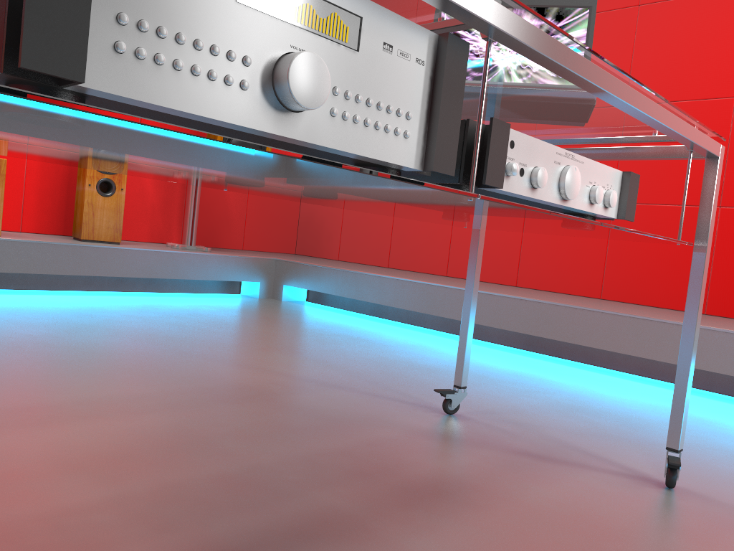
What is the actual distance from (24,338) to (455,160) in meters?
1.77

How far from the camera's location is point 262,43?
20.0 inches

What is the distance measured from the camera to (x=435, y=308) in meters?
3.04

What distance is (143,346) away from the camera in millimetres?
2047

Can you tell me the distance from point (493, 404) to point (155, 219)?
119 inches

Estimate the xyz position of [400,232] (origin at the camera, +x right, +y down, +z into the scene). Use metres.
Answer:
(0.22, -0.29, 4.27)

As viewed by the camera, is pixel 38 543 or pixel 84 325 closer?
pixel 38 543

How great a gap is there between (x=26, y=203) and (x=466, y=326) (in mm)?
2992

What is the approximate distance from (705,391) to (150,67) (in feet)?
8.06

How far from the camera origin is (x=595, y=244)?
3327 millimetres

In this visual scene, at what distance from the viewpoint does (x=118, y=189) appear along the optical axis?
11.2ft

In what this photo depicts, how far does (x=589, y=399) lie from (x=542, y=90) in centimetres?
127

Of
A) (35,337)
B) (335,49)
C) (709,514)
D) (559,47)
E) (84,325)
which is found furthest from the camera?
(84,325)

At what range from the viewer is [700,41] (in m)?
3.01

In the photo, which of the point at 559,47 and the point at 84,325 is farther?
the point at 84,325

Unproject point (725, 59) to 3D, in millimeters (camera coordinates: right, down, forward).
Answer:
(1651, -993, 2931)

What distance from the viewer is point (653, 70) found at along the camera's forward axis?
124 inches

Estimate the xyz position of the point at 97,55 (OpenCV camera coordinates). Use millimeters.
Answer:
(-178, -145, 418)

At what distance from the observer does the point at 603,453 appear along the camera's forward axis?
4.70 feet

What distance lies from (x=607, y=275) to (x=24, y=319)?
105 inches

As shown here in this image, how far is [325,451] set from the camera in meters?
1.24

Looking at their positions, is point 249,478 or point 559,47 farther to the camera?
point 249,478

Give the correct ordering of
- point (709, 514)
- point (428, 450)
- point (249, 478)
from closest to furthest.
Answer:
point (249, 478), point (709, 514), point (428, 450)
